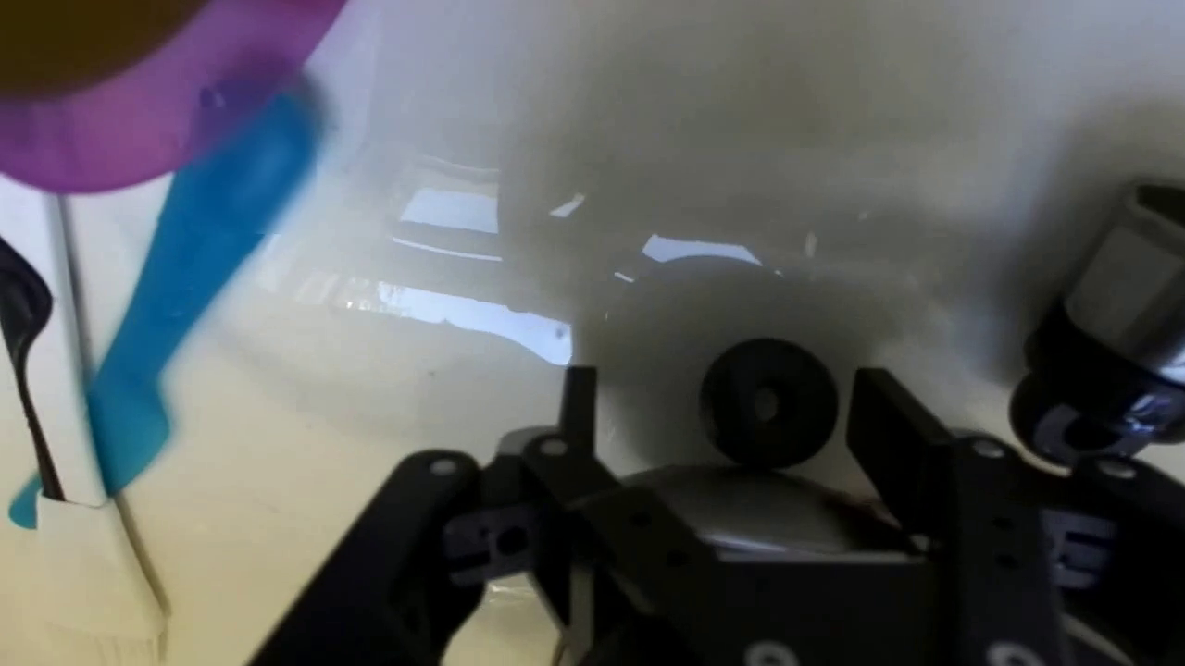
Would you say the black round knob is wider than 0.018 m? Answer: yes
please estimate depth for the black-and-silver fitting
Measure in m. Roughly is fine. Answer: 0.13 m
